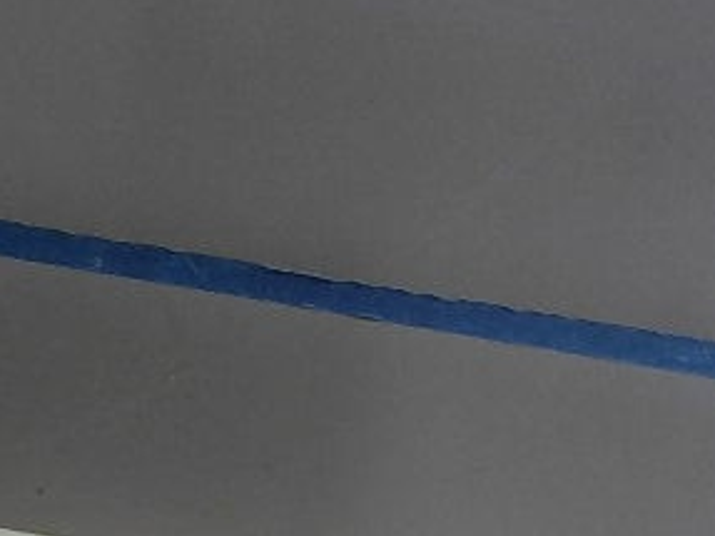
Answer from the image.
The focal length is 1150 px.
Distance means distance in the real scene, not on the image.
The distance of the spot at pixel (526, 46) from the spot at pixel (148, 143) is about 10.9 centimeters.
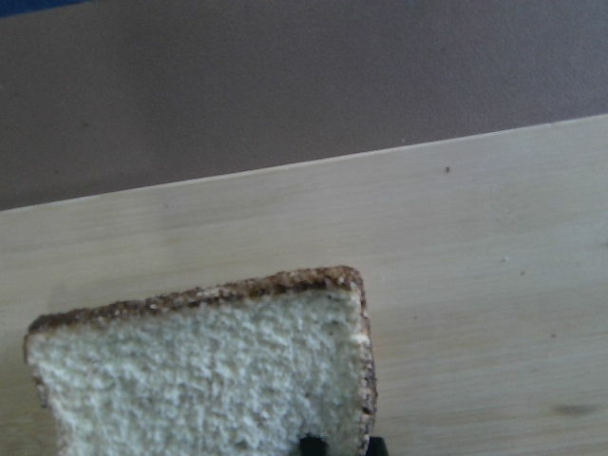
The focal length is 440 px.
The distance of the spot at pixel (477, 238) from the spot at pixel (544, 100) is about 5.9 centimeters.
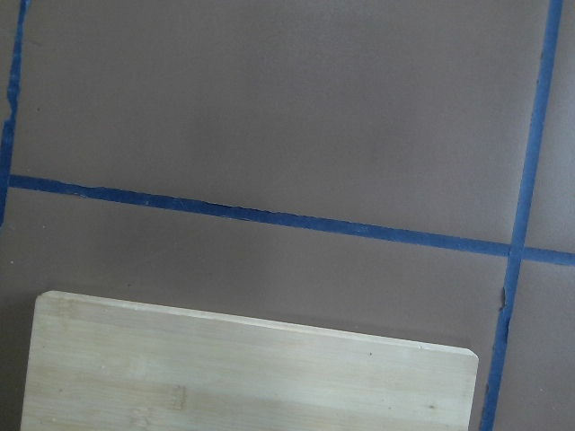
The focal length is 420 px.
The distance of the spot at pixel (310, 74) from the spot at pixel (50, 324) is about 27.1 centimeters.
